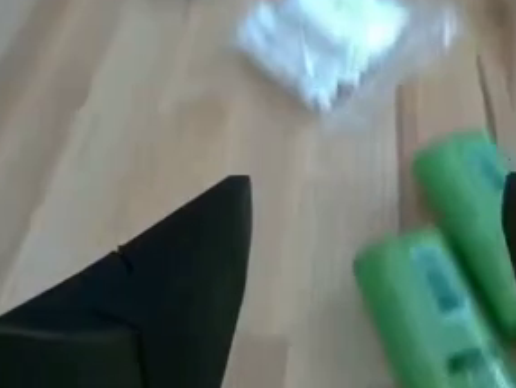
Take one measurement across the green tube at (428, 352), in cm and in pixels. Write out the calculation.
Actual span ≈ 3.5 cm
Edge pixels: (392, 369), (487, 325)
Apparent span = √((487 - 392)² + (369 - 325)²) = 105 px
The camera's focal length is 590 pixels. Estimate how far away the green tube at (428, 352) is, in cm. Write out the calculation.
Distance from the camera = focal length × actual span / apparent span = 590 × 3.5 / 105 = 19.7 cm
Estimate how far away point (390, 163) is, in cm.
27.5
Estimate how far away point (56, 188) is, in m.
0.296
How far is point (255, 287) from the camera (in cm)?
24.4
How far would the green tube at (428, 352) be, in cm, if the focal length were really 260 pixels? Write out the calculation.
Distance from the camera = focal length × actual span / apparent span = 260 × 3.5 / 105 = 8.7 cm
